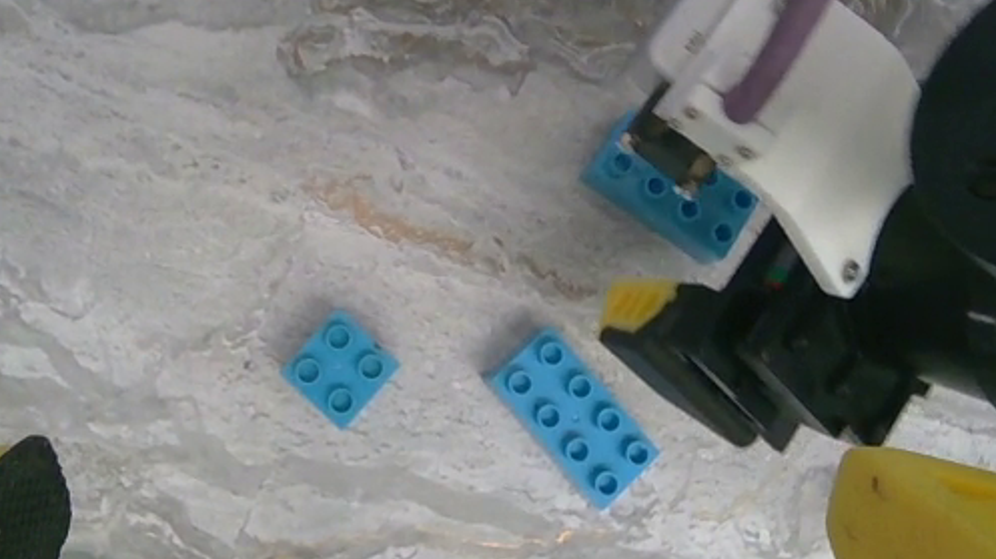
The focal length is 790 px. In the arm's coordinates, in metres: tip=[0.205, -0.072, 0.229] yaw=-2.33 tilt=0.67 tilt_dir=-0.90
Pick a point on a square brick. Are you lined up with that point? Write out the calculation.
Square brick: at (341, 369)
Where the gripper would land if lowered vertically: (378, 404)
Offset right in the picture ~ -0.014 m
Offset up in the picture ~ 0.013 m
Picture right, in the arm's axes = (cos(yaw), sin(yaw)) = (cos(-2.33), sin(-2.33)) = (-0.688, -0.725)
Picture up, in the arm's axes = (-sin(yaw), cos(yaw)) = (0.725, -0.688)
Move = offset right * picture right + offset up * picture up = -0.014 * (-0.688, -0.725) + 0.013 * (0.725, -0.688) = (0.019, 0.001) m
Target = tip + move = (0.205, -0.072) + (0.019, 0.001) = (0.224, -0.071) m
Length of the move = sqrt(0.019**2 + 0.001**2) = 0.019 m
Lined up (within 0.02 m)? 0.019 < 0.02, so yes
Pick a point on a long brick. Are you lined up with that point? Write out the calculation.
Long brick: at (572, 417)
Where the gripper would land if lowered vertically: (378, 404)
Offset right in the picture ~ 0.072 m
Offset up in the picture ~ -0.005 m
Picture right, in the arm's axes = (cos(yaw), sin(yaw)) = (cos(-2.33), sin(-2.33)) = (-0.688, -0.725)
Picture up, in the arm's axes = (-sin(yaw), cos(yaw)) = (0.725, -0.688)
Move = offset right * picture right + offset up * picture up = 0.072 * (-0.688, -0.725) + (-0.005) * (0.725, -0.688) = (-0.053, -0.049) m
Target = tip + move = (0.205, -0.072) + (-0.053, -0.049) = (0.152, -0.121) m
Length of the move = sqrt((-0.053)**2 + (-0.049)**2) = 0.072 m
Lined up (within 0.02 m)? 0.072 >= 0.02, so no
